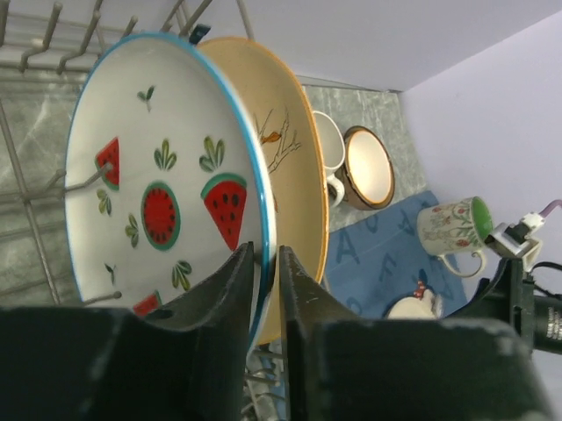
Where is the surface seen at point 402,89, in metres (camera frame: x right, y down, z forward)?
(0.284, -0.287, 0.792)

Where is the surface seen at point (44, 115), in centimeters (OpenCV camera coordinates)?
(-21.1, -8.7, 30.5)

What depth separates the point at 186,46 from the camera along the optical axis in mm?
153

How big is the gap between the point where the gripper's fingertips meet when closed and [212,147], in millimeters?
59

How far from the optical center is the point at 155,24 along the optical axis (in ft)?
1.129

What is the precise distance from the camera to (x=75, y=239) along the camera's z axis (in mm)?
250

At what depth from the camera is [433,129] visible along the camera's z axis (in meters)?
0.783

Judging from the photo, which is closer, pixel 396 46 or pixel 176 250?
pixel 176 250

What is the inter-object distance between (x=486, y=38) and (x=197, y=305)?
0.761m

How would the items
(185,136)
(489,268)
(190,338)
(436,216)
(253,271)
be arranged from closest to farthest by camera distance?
(190,338) → (253,271) → (185,136) → (436,216) → (489,268)

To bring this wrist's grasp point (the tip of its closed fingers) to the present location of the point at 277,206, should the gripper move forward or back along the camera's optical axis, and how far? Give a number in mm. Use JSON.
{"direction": "forward", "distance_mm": 37}

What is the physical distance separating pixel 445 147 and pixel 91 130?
746 mm

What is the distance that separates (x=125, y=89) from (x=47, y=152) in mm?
155

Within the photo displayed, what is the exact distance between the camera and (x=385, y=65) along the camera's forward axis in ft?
2.057

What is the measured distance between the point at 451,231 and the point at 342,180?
0.999 feet

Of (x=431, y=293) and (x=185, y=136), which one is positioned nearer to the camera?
(x=185, y=136)

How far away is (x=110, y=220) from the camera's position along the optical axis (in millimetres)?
234

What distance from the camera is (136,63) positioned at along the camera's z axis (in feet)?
0.607

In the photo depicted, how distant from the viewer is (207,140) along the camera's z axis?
169 millimetres

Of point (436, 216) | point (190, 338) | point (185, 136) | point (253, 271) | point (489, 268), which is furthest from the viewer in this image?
point (489, 268)

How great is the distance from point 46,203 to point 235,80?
20.9 centimetres

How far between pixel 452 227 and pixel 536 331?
328 mm

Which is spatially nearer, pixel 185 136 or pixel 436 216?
pixel 185 136

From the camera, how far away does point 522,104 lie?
65.8cm

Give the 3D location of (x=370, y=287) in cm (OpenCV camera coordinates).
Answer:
(14.3, 11.8, 54.5)

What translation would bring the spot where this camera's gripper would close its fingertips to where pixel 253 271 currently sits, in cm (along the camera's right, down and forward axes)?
(-0.5, 0.7, -0.2)

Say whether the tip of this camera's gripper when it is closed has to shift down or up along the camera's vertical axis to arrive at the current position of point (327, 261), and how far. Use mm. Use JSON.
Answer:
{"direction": "down", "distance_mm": 54}
